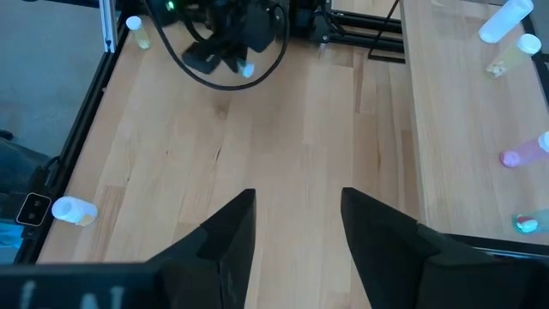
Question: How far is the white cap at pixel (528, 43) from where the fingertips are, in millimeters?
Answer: About 435 millimeters from the white cap at pixel (528, 43).

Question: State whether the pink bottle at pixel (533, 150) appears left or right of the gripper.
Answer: Right!

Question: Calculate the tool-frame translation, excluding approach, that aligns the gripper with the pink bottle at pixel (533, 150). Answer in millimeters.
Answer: To line the gripper up with the pink bottle at pixel (533, 150) in its own frame, it should move 291 millimeters right and 55 millimeters down.

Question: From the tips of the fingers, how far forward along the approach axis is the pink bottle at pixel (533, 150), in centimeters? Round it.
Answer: Around 20 centimeters forward.

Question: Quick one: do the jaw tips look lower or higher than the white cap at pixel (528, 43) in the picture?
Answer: In the picture, the jaw tips appear lower than the white cap at pixel (528, 43).

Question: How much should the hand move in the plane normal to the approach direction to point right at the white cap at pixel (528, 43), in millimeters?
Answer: The in-plane displacement from the gripper axis to the white cap at pixel (528, 43) amounts to 320 millimeters right and 62 millimeters up.

